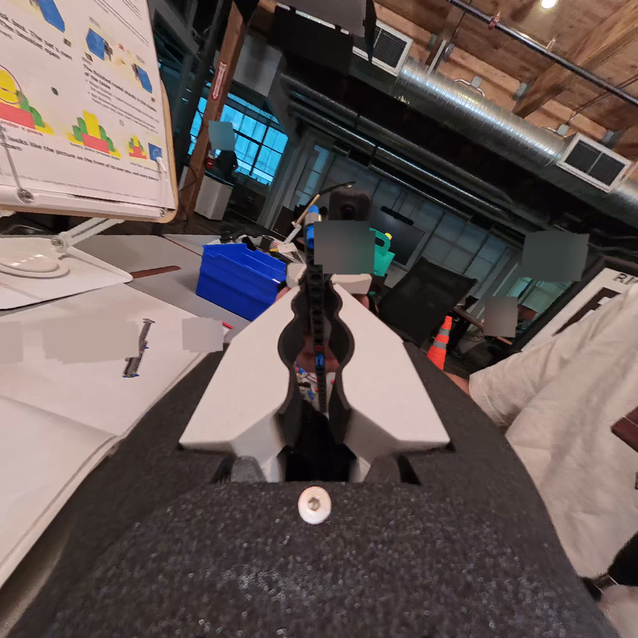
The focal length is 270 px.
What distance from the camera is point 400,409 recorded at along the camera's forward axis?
72 millimetres

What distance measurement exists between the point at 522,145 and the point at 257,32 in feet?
15.243

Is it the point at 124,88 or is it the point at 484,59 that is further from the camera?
the point at 484,59

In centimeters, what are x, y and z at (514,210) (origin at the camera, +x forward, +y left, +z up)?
(471.3, -343.7, 191.6)

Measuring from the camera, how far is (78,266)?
17.18 inches

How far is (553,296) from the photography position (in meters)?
4.862

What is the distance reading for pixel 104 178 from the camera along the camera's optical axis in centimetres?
34.5

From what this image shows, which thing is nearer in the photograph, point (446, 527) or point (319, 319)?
point (446, 527)

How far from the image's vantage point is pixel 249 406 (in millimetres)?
73

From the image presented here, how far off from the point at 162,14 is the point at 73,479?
6.025 meters

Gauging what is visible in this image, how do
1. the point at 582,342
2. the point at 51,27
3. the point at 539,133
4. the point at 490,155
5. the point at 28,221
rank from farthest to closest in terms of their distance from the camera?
the point at 490,155 > the point at 539,133 > the point at 28,221 > the point at 582,342 > the point at 51,27

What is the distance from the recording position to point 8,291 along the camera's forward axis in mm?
321

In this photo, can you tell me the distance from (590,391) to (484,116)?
3871 mm

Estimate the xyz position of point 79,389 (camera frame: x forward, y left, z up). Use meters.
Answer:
(0.251, 0.225, -0.066)

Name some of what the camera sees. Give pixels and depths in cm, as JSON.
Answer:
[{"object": "clipboard stand", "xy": [86, 103], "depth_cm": 31.9}, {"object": "blue bin", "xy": [238, 276], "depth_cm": 51.4}]

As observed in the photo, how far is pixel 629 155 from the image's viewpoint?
3.156 m

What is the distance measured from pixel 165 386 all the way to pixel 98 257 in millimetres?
368

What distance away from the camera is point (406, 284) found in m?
1.552
